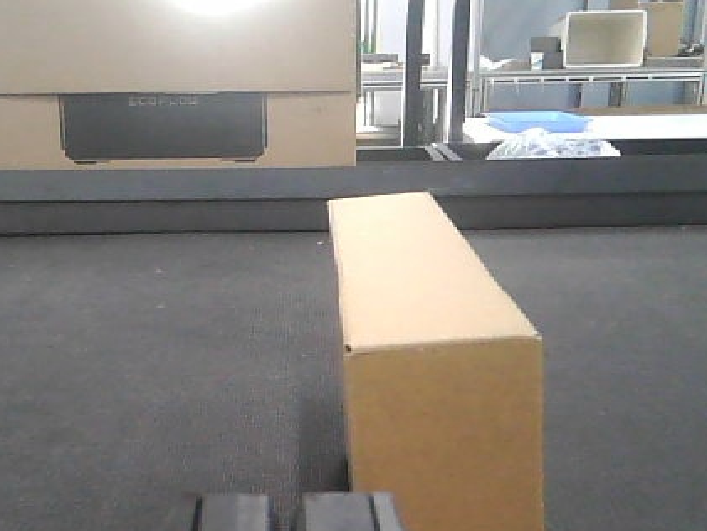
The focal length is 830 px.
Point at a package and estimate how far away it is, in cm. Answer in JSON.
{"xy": [439, 399], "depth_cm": 23.1}
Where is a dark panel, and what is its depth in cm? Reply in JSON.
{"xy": [165, 128], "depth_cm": 100.5}
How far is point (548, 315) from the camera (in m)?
0.711
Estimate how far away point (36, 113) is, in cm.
100.5
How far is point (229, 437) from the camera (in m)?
0.505
